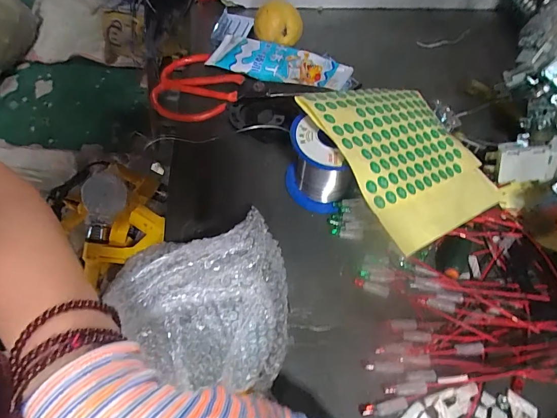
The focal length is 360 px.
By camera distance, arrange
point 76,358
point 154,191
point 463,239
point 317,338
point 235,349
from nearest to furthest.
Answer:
point 76,358
point 235,349
point 317,338
point 463,239
point 154,191

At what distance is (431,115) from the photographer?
341 millimetres

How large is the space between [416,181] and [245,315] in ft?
0.535

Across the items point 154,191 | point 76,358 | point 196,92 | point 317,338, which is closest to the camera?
point 76,358

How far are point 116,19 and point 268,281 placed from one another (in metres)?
0.939

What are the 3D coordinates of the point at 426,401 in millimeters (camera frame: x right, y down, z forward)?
(96, 125, 232)

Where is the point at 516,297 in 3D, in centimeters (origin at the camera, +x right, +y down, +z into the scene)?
(17.8, 6.6, 26.8)

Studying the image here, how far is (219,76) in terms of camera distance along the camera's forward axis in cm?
39.7

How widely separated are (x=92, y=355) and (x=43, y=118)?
162.2cm

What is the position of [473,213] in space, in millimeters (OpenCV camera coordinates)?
(157, 4, 288)

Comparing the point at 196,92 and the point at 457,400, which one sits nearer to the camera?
the point at 457,400

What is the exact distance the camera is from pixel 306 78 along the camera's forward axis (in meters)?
0.386

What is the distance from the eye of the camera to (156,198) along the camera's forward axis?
1125mm

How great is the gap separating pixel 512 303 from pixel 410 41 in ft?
1.156

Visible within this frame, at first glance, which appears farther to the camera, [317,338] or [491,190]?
[491,190]

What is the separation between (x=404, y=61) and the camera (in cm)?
46.9

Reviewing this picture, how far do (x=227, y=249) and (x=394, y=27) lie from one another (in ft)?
1.408

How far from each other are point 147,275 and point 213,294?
0.155ft

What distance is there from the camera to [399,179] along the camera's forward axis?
0.268 m

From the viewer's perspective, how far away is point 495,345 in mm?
255

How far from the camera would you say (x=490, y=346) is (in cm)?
25.4

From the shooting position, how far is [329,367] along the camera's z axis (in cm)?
24.4

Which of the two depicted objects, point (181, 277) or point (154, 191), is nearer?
point (181, 277)
